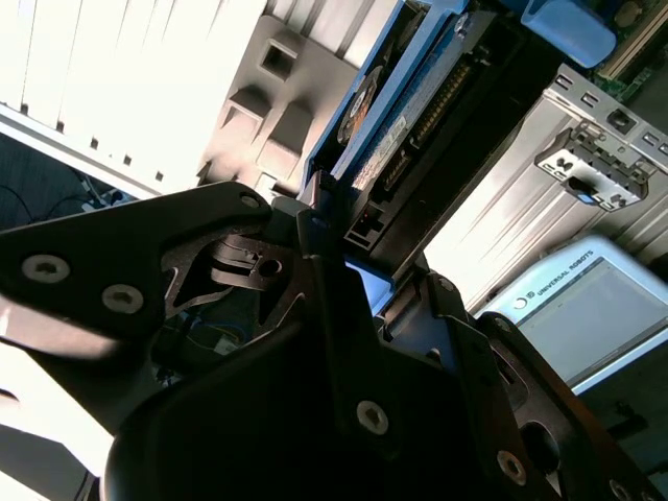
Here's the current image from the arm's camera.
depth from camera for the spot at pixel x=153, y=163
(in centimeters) 48.8 centimeters
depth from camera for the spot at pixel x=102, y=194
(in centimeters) 143.5 centimeters
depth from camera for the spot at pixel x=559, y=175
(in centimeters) 33.9 centimeters
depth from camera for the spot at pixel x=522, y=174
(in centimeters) 47.1 centimeters
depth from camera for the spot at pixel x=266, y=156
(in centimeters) 32.2 centimeters
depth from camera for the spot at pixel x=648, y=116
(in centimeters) 38.0 centimeters
